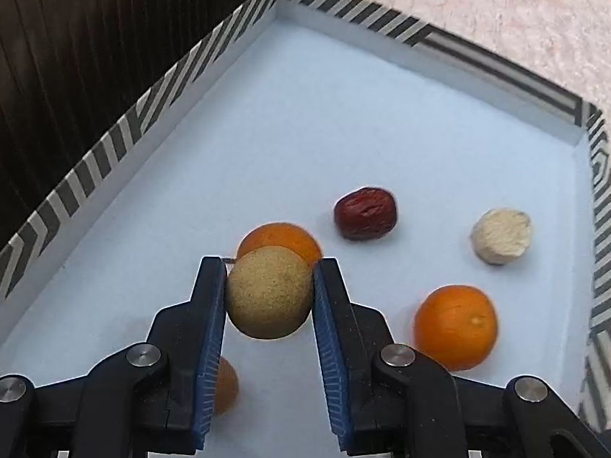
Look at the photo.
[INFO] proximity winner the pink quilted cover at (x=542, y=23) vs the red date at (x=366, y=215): the red date
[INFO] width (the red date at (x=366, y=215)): 0.027 m
